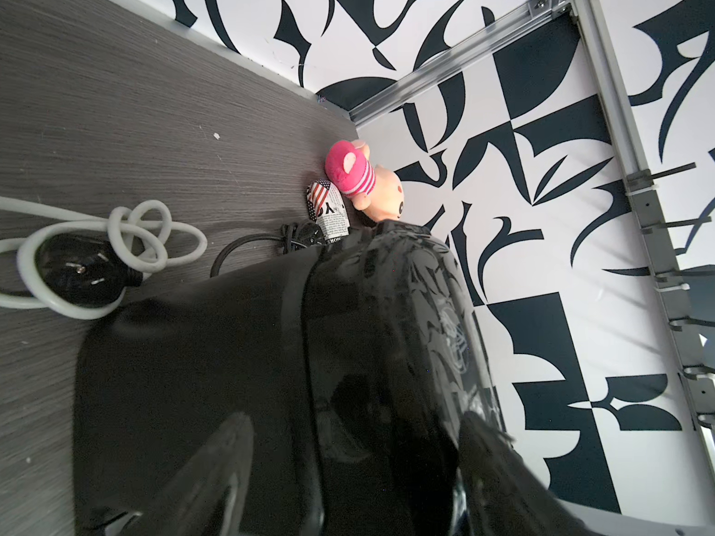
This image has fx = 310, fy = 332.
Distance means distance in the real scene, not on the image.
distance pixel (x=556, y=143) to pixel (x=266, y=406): 0.673 m
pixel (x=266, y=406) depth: 0.122 m
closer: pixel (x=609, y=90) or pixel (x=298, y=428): pixel (x=298, y=428)
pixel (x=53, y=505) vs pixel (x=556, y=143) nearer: pixel (x=53, y=505)
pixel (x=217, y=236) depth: 0.318 m
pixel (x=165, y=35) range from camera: 0.315 m
